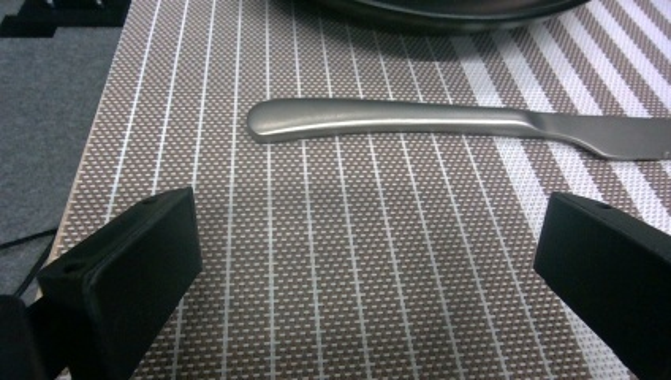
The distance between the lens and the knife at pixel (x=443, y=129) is 13.8 cm.
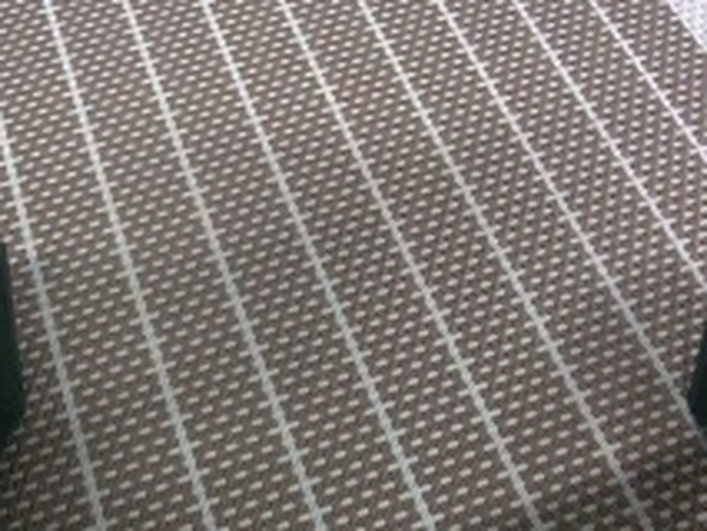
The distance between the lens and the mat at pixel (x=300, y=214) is 10.9 cm.
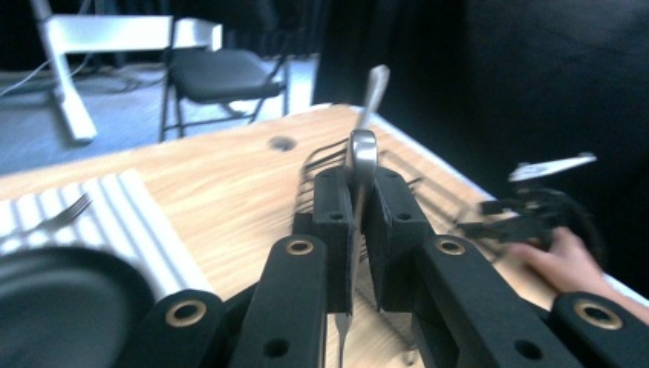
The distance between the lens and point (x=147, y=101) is 178.6 cm.
